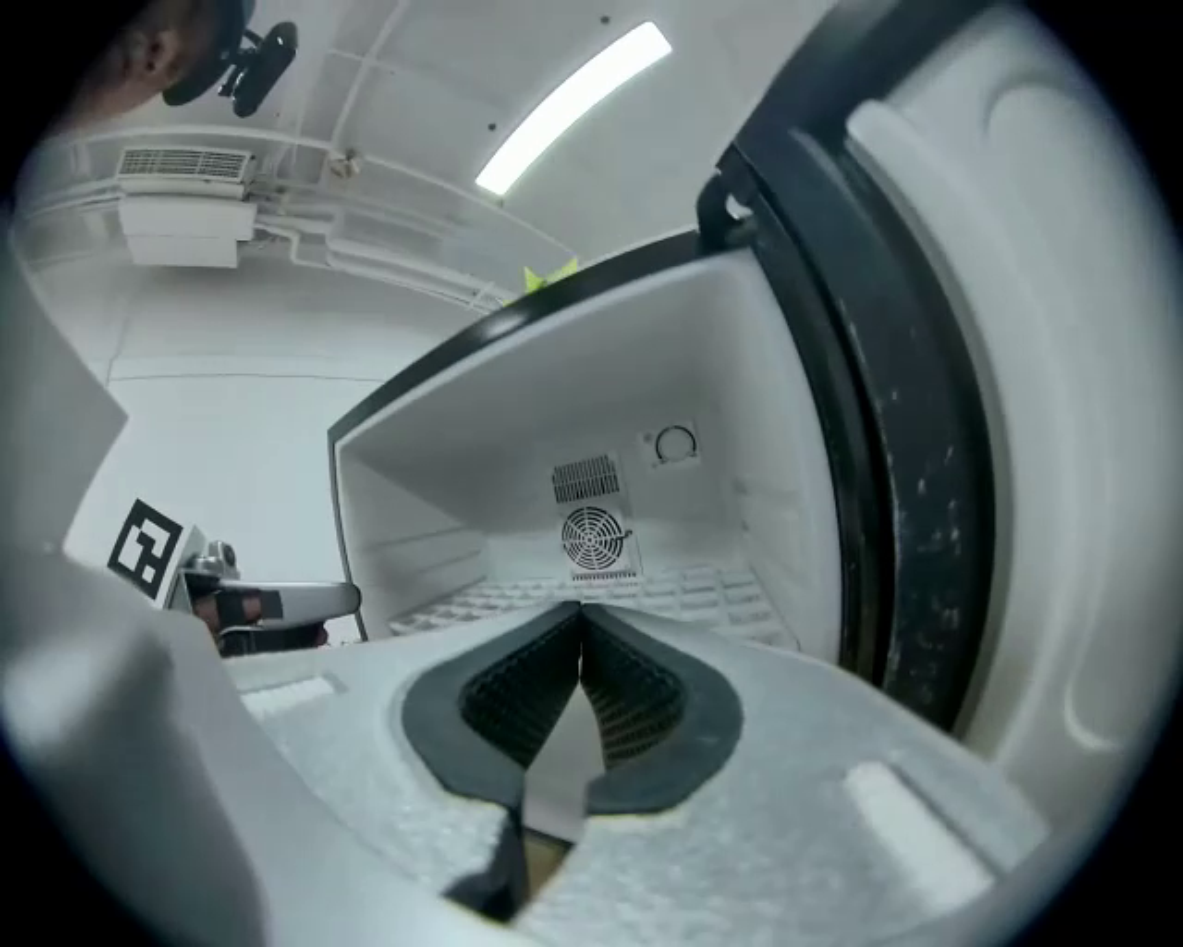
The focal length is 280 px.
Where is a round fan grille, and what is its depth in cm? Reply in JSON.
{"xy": [594, 537], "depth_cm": 34.8}
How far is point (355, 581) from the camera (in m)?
0.223
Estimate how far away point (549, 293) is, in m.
0.137
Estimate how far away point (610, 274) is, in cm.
12.5
